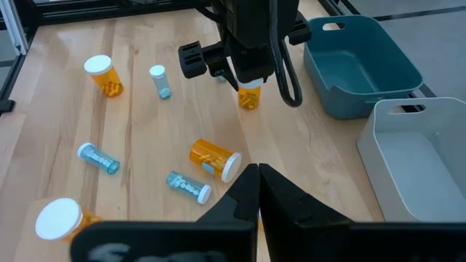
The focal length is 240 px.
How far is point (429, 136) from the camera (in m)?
0.385
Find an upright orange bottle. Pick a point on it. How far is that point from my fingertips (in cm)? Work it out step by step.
Where the fingertips would meet: pixel (256, 172), depth ≈ 10.9 cm
Upright orange bottle: pixel (247, 95), depth ≈ 40.1 cm
Forward = object depth - fingertip depth = 40.1 - 10.9 = 29.2 cm
Right of the fingertips ≈ 1.3 cm
Down from the fingertips ≈ -8.1 cm
Distance = √(forward² + right² + down²) = √(29.2² + 1.3² + (-8.1)²) = 30.3 cm
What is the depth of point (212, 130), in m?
0.404
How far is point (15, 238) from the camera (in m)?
0.309
